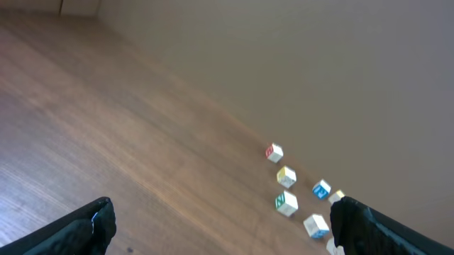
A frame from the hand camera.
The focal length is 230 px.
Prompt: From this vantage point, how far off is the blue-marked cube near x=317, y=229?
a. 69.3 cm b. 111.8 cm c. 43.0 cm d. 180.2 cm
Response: c.

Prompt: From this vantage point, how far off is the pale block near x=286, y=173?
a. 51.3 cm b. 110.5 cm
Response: a.

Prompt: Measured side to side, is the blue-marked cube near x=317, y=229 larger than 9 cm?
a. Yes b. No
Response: b.

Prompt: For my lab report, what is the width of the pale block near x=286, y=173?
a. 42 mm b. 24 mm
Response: a.

